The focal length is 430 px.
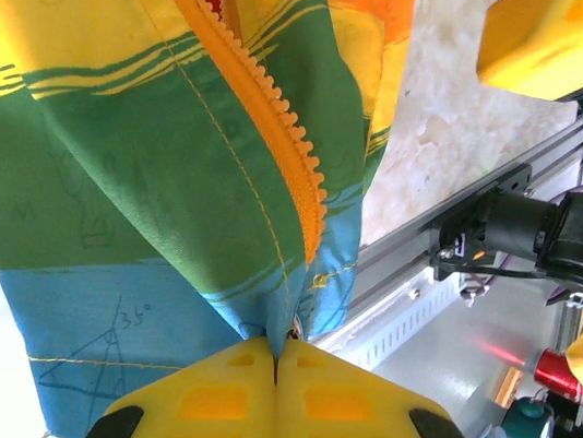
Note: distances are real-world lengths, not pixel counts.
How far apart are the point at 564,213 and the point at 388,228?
6.84 inches

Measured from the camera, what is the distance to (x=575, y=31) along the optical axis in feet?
0.276

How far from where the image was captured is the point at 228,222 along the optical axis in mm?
85

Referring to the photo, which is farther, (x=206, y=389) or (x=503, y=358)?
(x=503, y=358)

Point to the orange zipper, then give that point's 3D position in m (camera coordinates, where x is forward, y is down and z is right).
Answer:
[259, 104], at (0.084, -0.023, -0.006)

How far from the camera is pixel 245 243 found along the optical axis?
0.282 ft

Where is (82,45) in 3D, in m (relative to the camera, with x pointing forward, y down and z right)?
(0.076, -0.032, -0.038)

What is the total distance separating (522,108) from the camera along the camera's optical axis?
481 millimetres

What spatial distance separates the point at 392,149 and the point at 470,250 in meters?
0.167

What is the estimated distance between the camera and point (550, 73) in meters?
0.094

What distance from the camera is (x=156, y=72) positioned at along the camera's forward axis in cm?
7.9

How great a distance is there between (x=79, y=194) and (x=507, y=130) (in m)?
0.462

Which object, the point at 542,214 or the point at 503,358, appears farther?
the point at 503,358

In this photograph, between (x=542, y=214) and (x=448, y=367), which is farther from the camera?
(x=448, y=367)

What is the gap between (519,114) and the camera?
47.9 centimetres

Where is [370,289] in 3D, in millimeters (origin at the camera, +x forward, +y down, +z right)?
(375, 61, 68)

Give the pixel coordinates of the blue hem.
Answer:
(259, 312)

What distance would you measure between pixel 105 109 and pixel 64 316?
0.090m

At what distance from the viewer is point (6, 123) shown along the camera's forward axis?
129 millimetres
